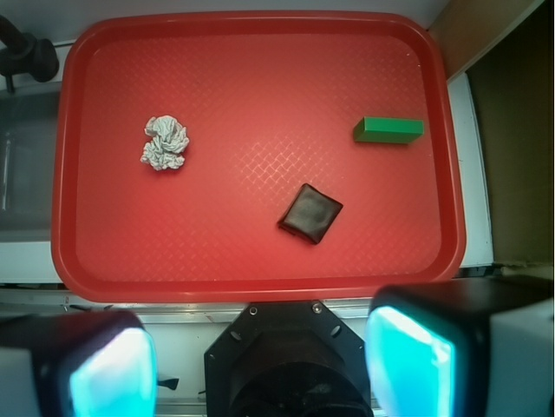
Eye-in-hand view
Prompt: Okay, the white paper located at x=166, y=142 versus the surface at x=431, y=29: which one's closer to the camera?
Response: white paper located at x=166, y=142

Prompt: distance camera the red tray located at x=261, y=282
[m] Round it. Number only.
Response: 0.28

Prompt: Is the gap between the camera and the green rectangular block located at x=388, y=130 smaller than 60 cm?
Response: Yep

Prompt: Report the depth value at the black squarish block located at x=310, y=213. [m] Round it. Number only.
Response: 0.27

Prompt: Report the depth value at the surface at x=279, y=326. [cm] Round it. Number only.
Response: 25

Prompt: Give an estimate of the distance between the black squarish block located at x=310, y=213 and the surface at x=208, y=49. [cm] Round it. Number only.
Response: 21

